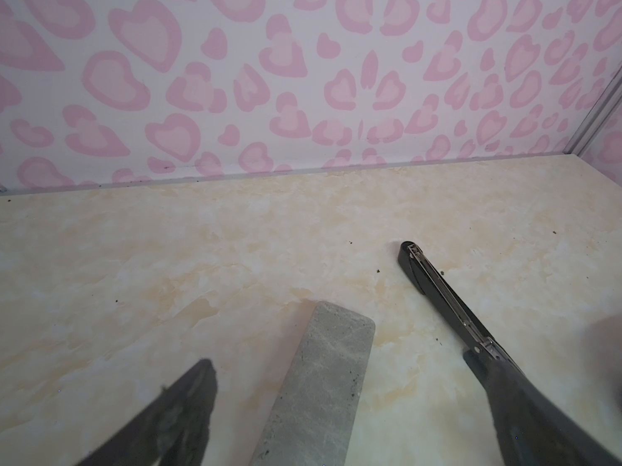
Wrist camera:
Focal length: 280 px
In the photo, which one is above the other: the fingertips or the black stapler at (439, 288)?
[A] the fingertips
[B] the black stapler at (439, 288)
[B] the black stapler at (439, 288)

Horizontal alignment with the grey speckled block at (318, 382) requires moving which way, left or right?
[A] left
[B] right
[A] left

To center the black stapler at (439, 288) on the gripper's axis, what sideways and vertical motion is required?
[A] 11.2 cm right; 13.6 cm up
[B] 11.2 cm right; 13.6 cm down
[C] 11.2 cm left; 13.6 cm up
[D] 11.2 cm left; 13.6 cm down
[B] 11.2 cm right; 13.6 cm down

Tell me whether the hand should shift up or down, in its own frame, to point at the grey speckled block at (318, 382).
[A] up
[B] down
[B] down

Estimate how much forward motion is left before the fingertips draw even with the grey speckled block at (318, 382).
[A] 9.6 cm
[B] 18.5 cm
[A] 9.6 cm

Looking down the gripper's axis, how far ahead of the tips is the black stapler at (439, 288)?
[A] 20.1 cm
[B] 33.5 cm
[A] 20.1 cm

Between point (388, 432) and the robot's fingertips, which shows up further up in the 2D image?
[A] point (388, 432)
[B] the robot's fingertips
[B] the robot's fingertips

